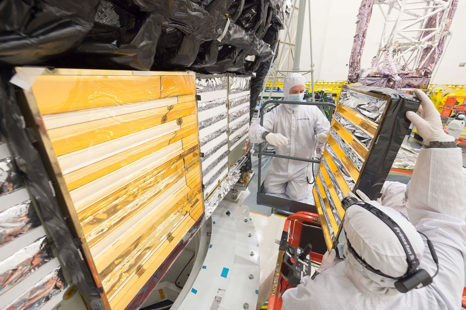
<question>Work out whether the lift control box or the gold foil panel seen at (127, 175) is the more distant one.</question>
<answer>The lift control box, I'd say.</answer>
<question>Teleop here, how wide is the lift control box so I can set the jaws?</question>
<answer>Around 14.6 centimetres across.</answer>
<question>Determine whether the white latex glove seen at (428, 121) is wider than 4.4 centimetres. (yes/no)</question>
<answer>yes</answer>
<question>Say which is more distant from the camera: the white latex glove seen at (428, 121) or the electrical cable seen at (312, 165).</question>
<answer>The electrical cable, it's more distant.</answer>
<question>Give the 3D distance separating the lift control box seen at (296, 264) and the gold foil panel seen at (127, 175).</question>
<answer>It's about 94.8 centimetres.</answer>
